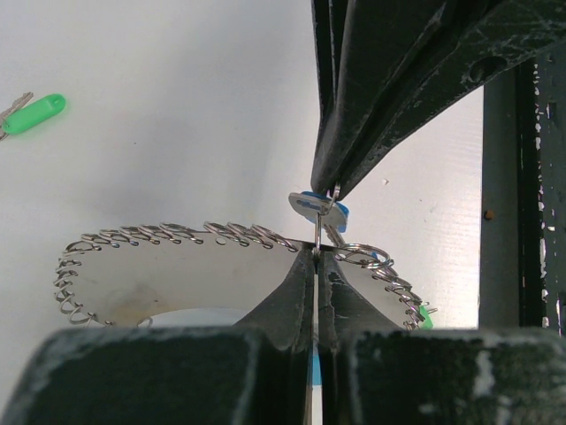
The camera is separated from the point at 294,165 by 28.3 cm.
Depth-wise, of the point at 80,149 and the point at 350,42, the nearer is the point at 350,42.
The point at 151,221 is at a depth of 27.7 cm.
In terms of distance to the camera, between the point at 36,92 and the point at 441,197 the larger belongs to the point at 36,92.
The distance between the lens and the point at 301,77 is 31.2 cm.
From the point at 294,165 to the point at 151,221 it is 10.9 cm.
